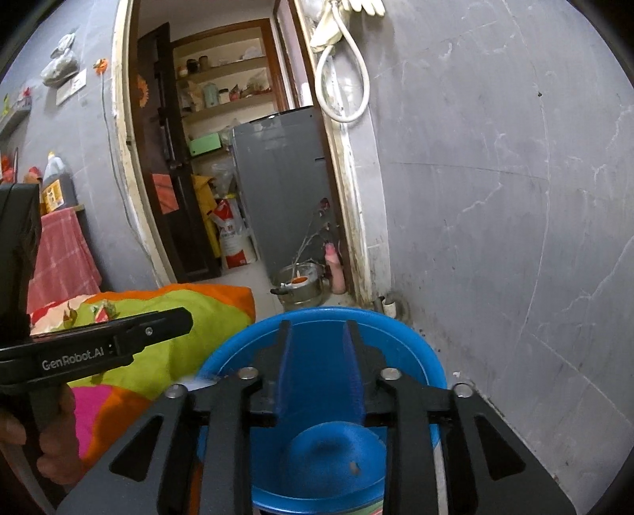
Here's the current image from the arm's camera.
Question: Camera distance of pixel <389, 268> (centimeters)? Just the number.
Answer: 94.6

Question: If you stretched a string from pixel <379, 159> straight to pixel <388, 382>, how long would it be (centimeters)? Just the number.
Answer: 82.5

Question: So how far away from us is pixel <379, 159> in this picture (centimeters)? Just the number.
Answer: 76.4

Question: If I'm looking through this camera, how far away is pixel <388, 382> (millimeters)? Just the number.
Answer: 71

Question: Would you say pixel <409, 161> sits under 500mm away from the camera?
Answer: nope

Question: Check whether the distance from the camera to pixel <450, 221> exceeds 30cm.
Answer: yep

